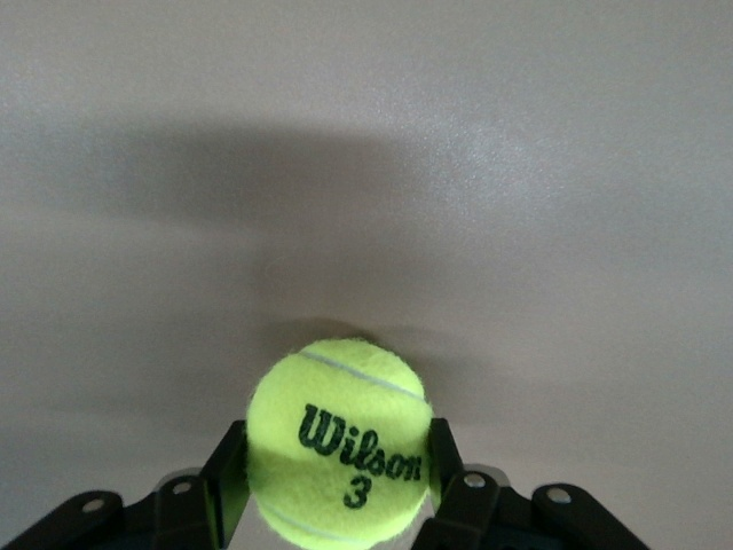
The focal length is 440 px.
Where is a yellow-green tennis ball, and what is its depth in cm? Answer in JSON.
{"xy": [339, 415], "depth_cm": 12.5}
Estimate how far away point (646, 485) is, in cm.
19.2
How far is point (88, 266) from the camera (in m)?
0.164
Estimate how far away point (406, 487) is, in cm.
12.6
